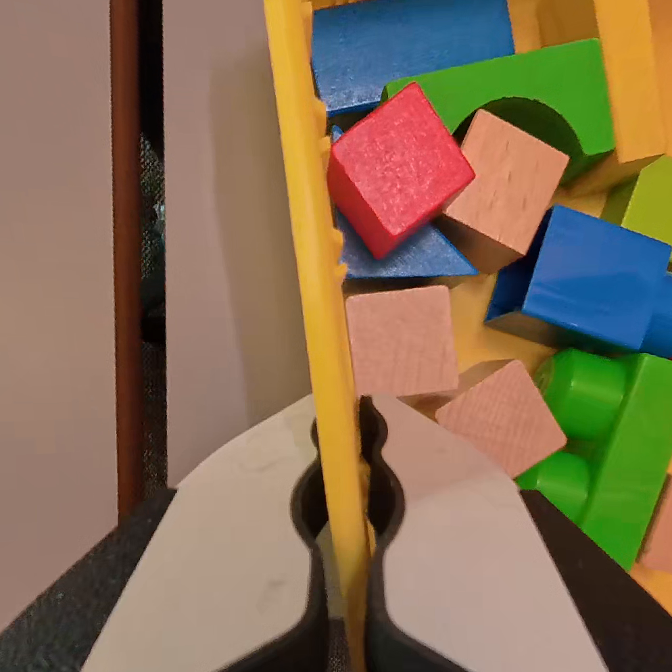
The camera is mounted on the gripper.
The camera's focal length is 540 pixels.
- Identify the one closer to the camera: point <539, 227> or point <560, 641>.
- point <560, 641>
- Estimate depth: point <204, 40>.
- 7.5 inches
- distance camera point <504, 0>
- 7.1 inches
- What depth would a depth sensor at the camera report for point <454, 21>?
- 7.0 inches
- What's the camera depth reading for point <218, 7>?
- 7.5 inches
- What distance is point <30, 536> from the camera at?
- 6.7 inches
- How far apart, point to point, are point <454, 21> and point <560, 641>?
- 6.7 inches
